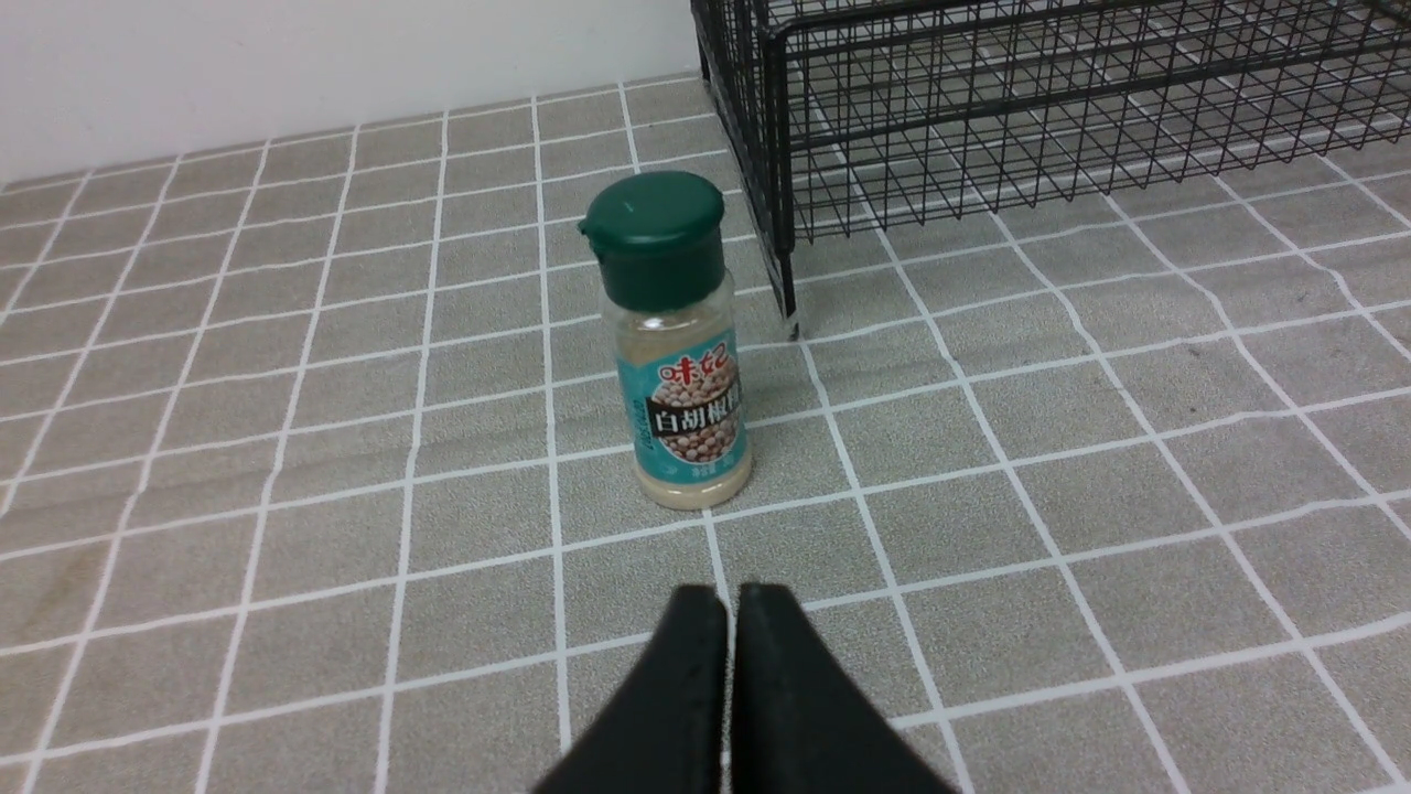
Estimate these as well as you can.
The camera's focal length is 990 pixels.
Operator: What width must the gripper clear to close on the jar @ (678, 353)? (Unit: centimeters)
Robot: 3.4
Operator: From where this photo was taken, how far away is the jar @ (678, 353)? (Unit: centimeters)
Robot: 27.2
